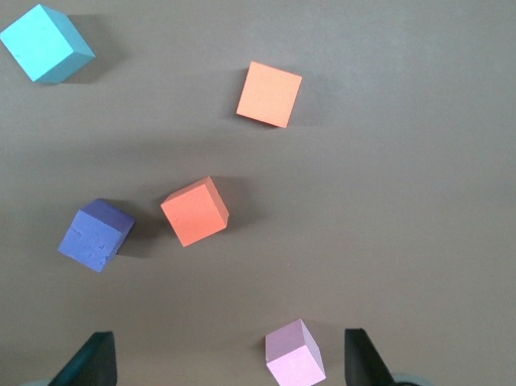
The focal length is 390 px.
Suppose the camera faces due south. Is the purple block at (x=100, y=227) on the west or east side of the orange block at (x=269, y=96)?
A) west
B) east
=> B
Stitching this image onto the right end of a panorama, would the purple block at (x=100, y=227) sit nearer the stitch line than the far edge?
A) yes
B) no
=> A
